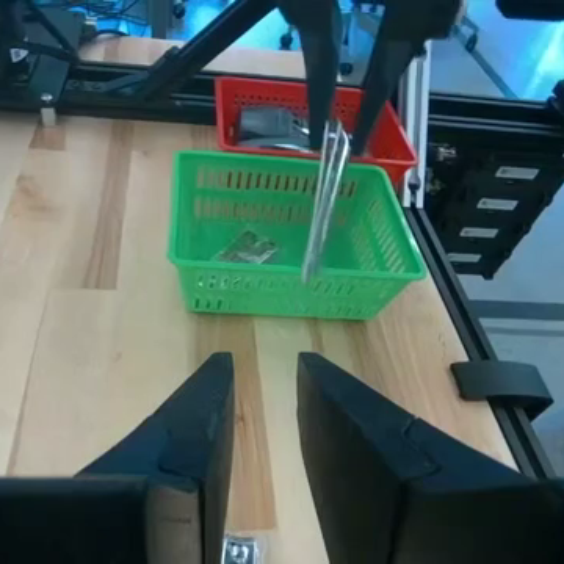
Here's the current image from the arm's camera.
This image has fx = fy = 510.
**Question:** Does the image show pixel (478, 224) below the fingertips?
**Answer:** no

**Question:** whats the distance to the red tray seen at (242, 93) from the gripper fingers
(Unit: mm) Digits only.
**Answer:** 379

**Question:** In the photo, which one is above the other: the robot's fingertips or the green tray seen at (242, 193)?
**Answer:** the green tray seen at (242, 193)

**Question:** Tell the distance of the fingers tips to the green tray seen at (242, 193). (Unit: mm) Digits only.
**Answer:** 279

